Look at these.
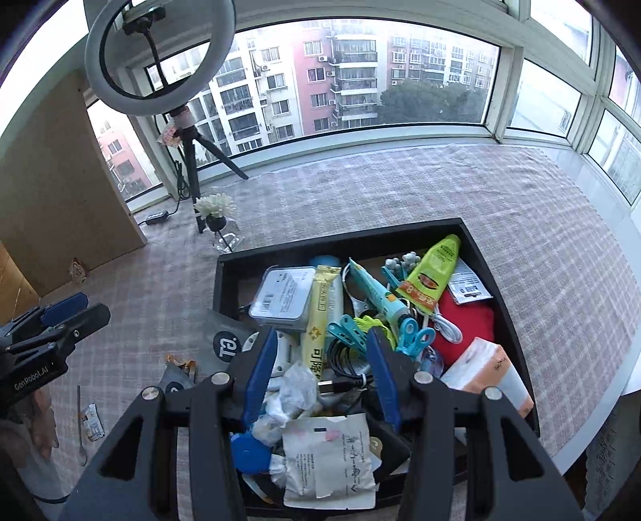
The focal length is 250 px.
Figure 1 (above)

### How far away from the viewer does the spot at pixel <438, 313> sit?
9.3 inches

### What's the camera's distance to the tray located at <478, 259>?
10.9 inches

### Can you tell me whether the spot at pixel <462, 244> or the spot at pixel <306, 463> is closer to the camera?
the spot at pixel <306, 463>

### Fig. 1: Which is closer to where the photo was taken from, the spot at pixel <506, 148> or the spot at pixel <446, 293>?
the spot at pixel <446, 293>

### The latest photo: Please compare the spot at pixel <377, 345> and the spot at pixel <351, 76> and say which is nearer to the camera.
the spot at pixel <377, 345>

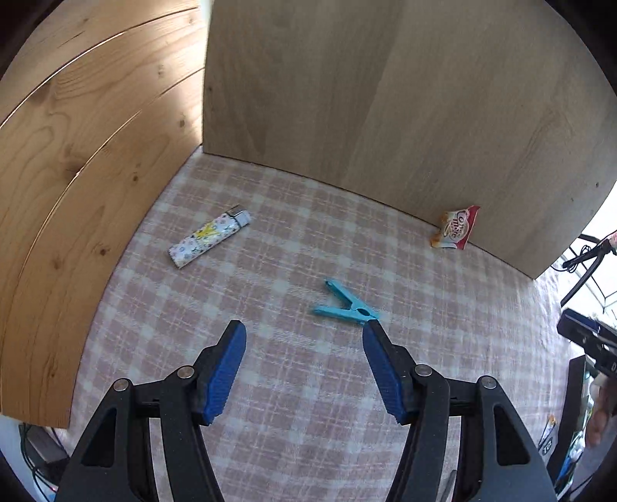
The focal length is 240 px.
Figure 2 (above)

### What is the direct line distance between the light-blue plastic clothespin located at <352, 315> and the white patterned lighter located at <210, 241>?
4.9 inches

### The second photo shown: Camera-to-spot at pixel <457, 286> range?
8.2 inches

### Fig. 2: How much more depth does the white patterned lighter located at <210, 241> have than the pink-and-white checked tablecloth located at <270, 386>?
1.3 inches

